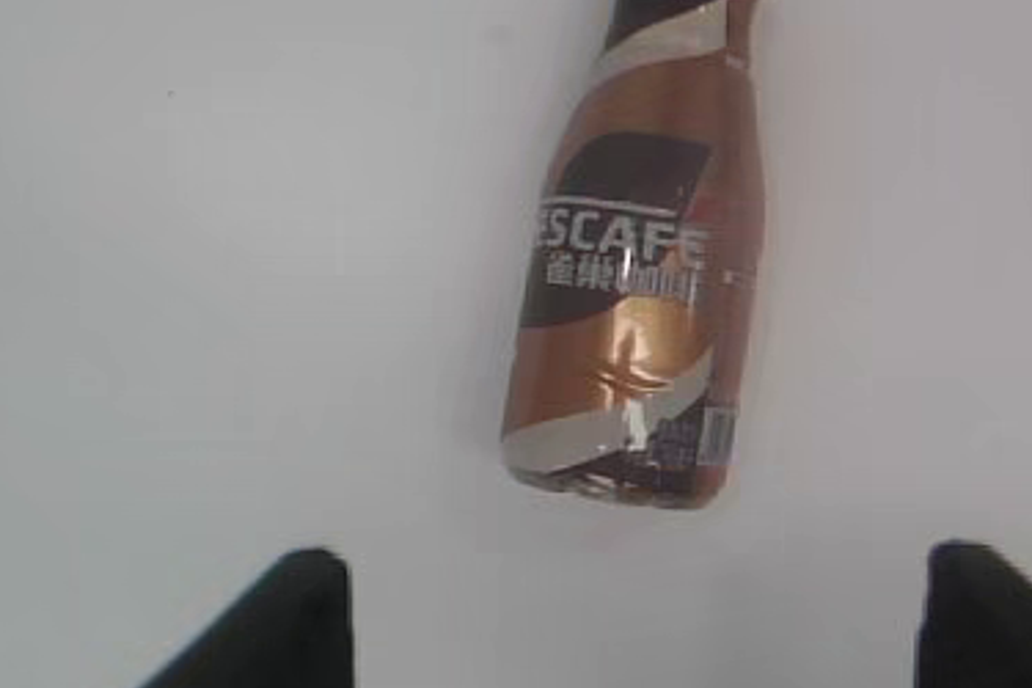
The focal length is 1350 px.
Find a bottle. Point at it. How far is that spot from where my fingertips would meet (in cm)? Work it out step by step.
Where the fingertips would meet: pixel (634, 644), depth ≈ 12.0 cm
Bottle: pixel (648, 221), depth ≈ 31.2 cm
Forward = object depth - fingertip depth = 31.2 - 12.0 = 19.2 cm
Right of the fingertips ≈ 0.7 cm
Down from the fingertips ≈ -4.7 cm
Total distance = √(forward² + right² + down²) = √(19.2² + 0.7² + (-4.7)²) = 19.8 cm
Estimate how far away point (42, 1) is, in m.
0.37
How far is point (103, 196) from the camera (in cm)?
36.5
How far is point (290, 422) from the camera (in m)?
0.36
